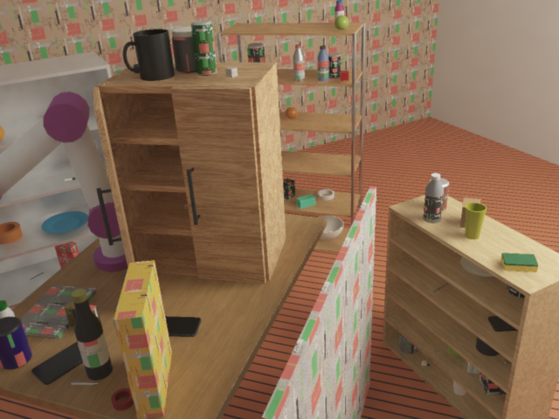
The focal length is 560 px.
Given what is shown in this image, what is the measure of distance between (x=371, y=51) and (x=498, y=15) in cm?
95.9

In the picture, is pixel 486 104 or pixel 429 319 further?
pixel 486 104

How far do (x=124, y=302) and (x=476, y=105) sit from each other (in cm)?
403.7

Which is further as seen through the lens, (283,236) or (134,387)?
(283,236)

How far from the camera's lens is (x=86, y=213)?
8.648ft

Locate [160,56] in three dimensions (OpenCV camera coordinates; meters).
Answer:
(-0.305, -0.392, 1.421)

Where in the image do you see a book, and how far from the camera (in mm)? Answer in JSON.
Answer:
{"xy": [51, 312], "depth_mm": 1515}

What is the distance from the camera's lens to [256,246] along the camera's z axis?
1.545 m

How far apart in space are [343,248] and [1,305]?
2.890 ft

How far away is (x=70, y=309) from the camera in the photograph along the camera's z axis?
4.745 ft

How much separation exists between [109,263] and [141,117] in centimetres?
45.1

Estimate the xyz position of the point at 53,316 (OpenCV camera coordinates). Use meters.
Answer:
(-0.610, 0.289, 1.501)

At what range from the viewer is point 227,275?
1.614 meters

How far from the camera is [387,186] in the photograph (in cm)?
382.2

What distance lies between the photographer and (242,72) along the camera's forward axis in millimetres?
1472

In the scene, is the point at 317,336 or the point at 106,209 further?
the point at 106,209

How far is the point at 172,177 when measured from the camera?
1577 millimetres

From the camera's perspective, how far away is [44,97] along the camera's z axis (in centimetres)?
243.2
